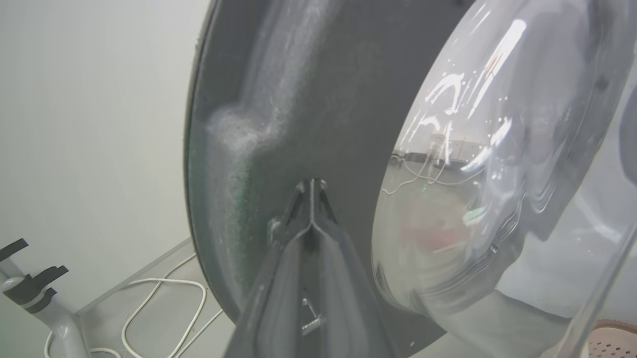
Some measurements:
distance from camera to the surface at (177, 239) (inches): 34.7
